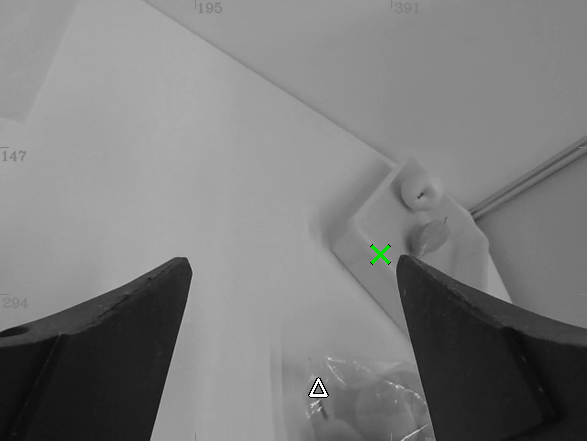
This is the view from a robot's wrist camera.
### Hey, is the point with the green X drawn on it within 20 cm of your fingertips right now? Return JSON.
{"result": false}

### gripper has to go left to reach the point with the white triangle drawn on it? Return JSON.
{"result": false}

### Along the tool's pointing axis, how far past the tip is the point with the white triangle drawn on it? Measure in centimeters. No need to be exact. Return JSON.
{"result_cm": 1}

